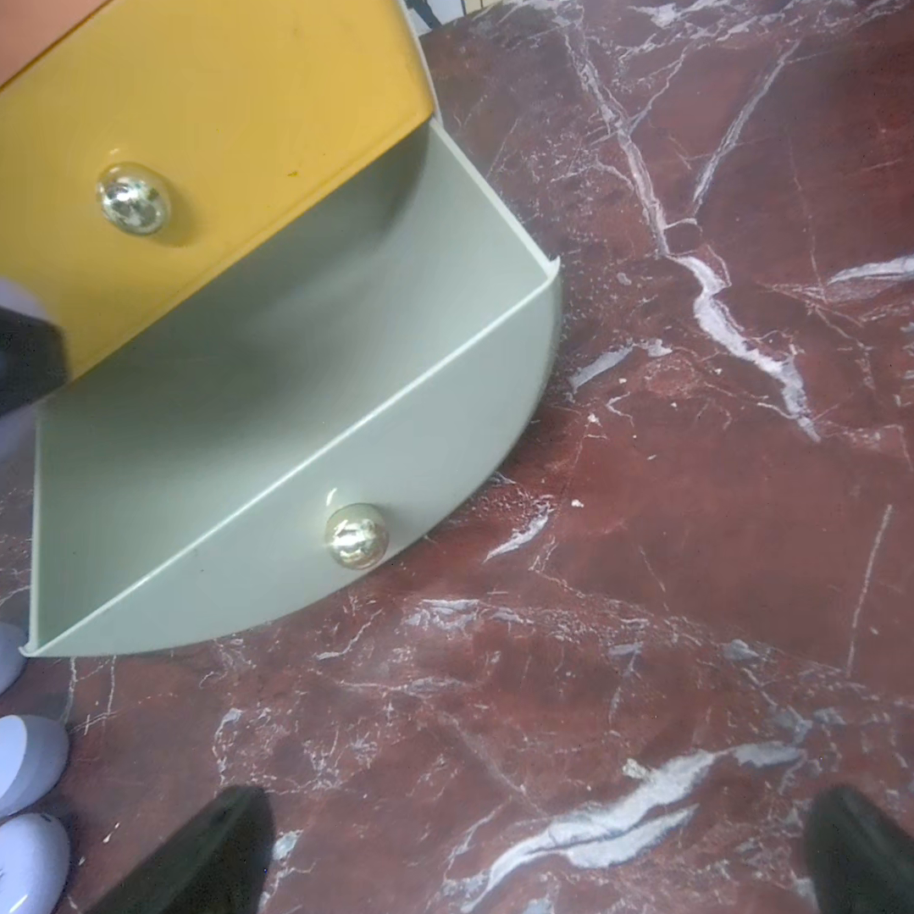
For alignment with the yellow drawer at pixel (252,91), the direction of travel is left.
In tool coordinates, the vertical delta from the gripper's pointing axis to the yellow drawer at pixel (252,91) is 0.12 metres up.
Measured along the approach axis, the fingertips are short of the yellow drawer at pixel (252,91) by 0.18 metres.
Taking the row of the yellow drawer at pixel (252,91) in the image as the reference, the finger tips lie below it.
